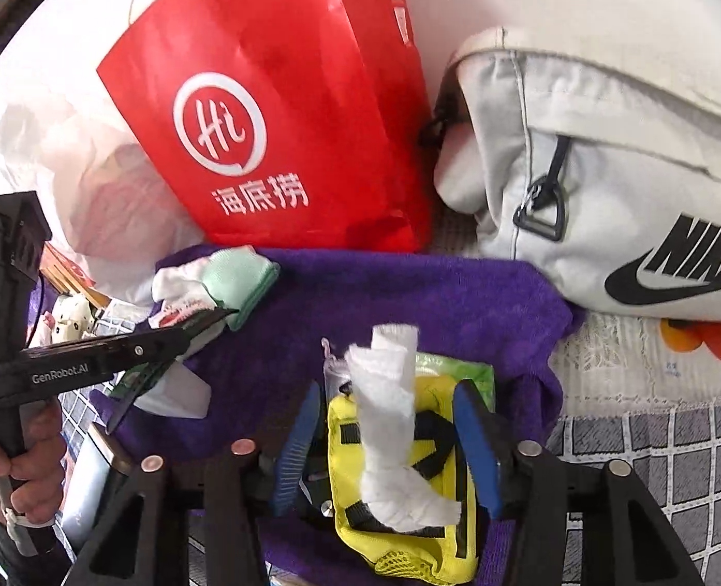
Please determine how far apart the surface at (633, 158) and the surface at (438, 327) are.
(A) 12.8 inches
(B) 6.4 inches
(B) 6.4 inches
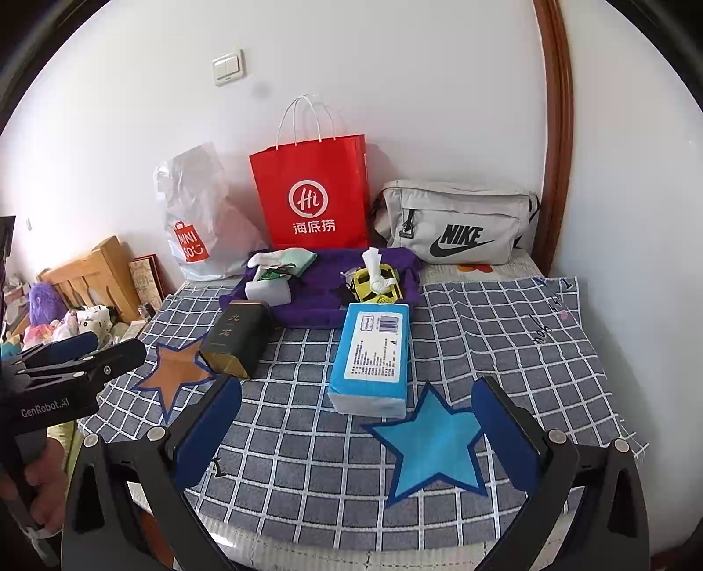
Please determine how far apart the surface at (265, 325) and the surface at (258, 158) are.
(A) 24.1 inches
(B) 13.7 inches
(B) 13.7 inches
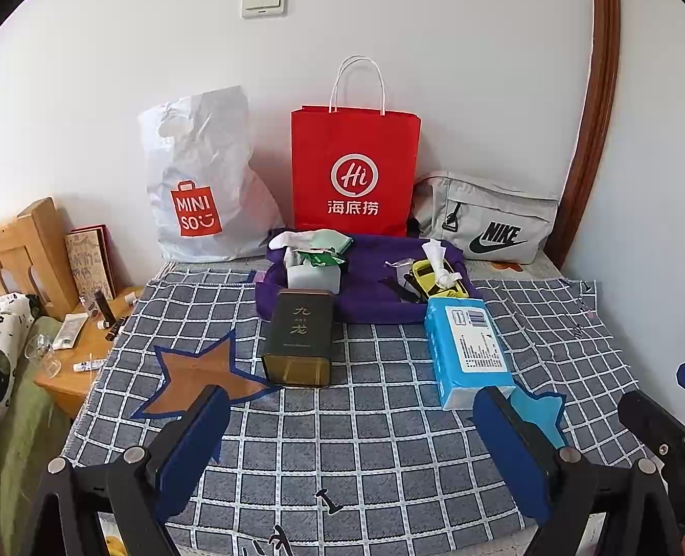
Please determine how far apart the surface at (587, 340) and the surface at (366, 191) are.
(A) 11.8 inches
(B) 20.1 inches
(B) 20.1 inches
